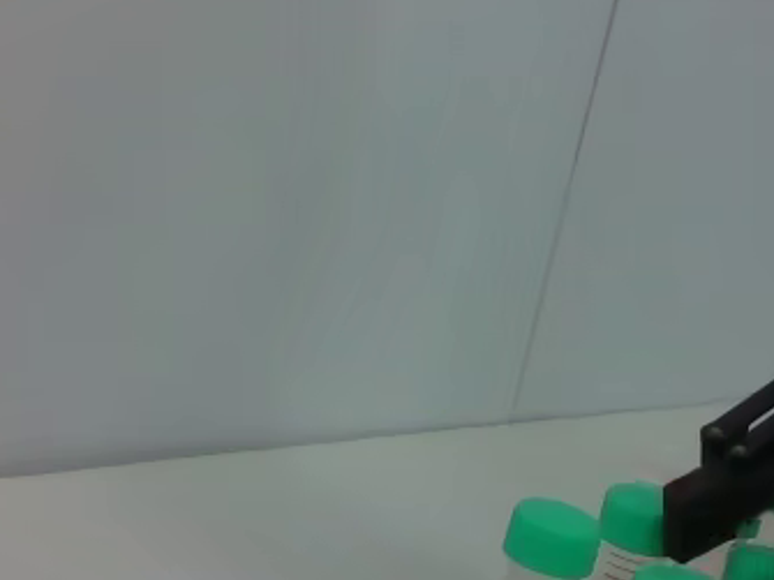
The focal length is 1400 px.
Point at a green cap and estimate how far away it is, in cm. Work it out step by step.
Position in the image: (548, 532)
Opposite edges: (511, 524), (596, 553)
Apparent size = sqrt((596 - 511)^2 + (553 - 524)^2) = 90 px
Real size ≈ 2.0 cm
Distance = focal length * real size / apparent size = 1400 * 2.0 / 90 = 31.1 cm
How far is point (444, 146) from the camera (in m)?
0.655
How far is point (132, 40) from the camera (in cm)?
53.3
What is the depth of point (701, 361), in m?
0.869
